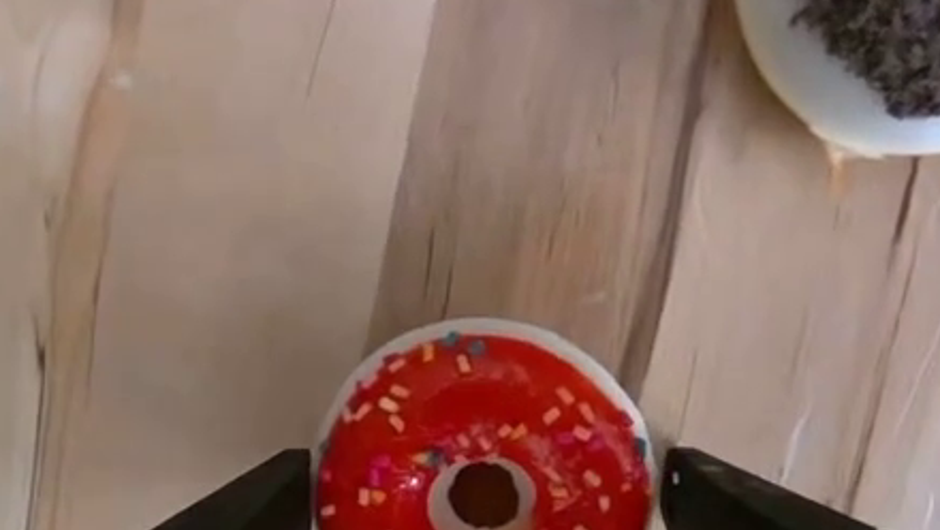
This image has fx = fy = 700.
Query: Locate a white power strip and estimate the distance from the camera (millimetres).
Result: No white power strip visible
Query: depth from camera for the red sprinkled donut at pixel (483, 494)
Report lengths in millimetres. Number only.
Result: 102
